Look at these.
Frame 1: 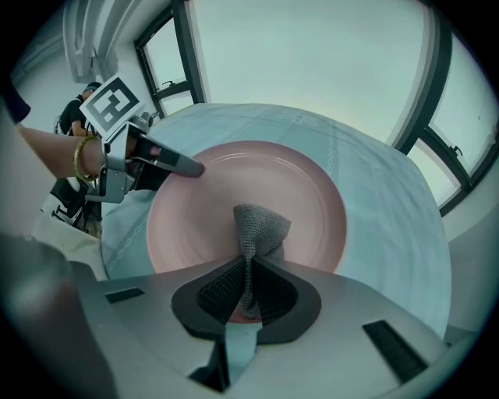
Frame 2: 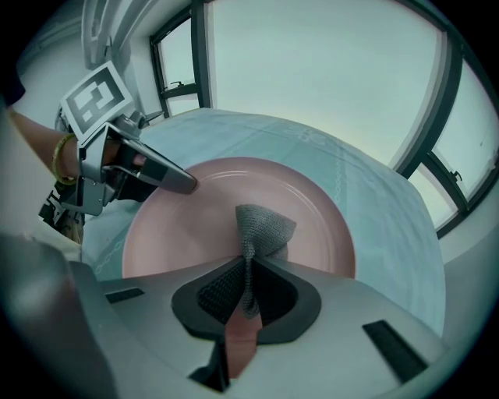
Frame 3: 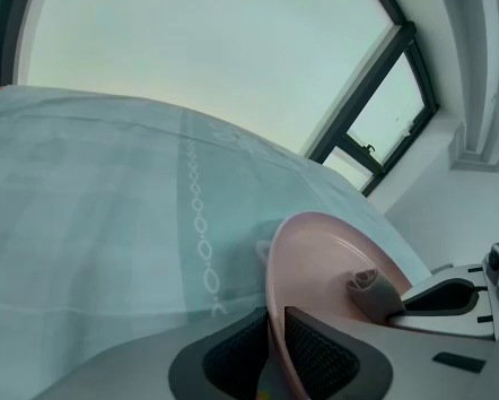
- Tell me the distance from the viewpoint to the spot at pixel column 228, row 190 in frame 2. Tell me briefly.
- Depth: 18.0 centimeters.
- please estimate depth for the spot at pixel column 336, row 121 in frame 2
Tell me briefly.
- Maybe 55.9 centimeters.
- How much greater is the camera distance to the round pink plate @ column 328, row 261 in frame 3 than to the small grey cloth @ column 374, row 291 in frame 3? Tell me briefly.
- The round pink plate @ column 328, row 261 in frame 3 sits 4.5 centimeters further back.
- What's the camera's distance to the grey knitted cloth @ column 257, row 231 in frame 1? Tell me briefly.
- About 10.9 centimeters.
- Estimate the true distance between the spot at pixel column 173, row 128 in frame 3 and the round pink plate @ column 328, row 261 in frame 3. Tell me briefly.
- Best guess: 33.0 centimeters.
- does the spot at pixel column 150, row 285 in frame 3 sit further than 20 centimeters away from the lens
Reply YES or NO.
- NO.
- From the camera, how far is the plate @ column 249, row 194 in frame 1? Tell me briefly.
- About 17.9 centimeters.
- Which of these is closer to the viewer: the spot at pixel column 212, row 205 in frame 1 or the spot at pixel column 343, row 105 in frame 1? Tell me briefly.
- The spot at pixel column 212, row 205 in frame 1, I think.
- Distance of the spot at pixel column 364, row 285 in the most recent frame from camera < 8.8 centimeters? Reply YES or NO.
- NO.
